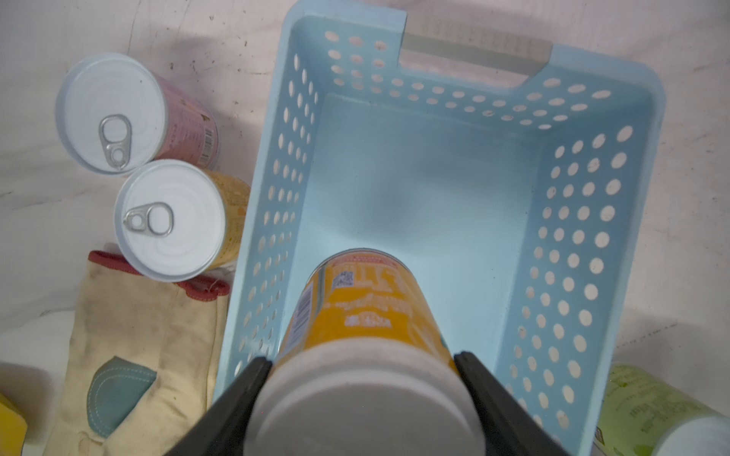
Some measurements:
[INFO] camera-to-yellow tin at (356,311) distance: 3 inches
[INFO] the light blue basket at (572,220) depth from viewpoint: 7 inches
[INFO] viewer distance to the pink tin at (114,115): 7 inches
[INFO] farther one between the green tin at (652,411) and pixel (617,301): The green tin at (652,411)
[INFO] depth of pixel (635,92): 6 inches
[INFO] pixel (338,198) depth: 9 inches
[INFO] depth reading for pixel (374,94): 8 inches
